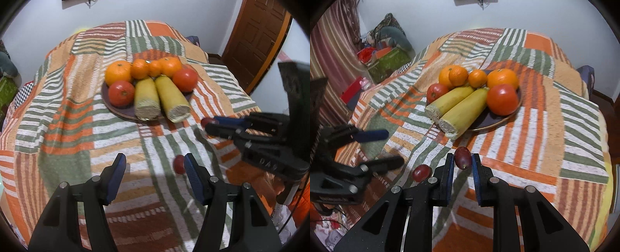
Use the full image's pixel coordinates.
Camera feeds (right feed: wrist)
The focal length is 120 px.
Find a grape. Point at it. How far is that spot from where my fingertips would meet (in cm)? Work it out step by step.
Where the fingertips would meet: pixel (462, 161), depth ~ 12.9 cm
Grape: pixel (462, 157), depth ~ 11.5 cm
Ahead = object depth - fingertip depth = 11.5 - 12.9 = -1.4 cm
Right of the fingertips ~ 0.0 cm
Down from the fingertips ~ -0.8 cm
Total distance = sqrt(ahead**2 + right**2 + down**2) = sqrt((-1.4)**2 + 0.0**2 + (-0.8)**2) = 1.6 cm
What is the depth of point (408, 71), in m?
0.420
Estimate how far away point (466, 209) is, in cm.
11.4
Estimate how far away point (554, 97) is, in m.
0.180
